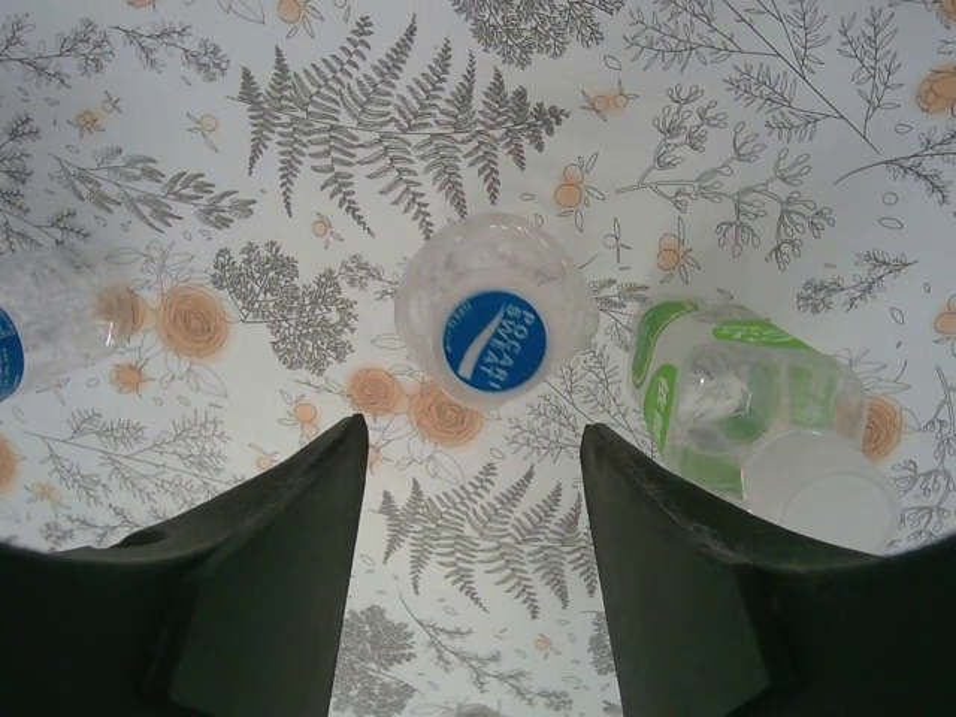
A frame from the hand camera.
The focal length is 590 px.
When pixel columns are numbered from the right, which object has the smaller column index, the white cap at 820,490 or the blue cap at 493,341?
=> The white cap
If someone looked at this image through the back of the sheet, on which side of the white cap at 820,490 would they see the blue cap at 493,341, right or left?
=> Right
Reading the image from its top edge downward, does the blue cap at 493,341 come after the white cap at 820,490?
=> No
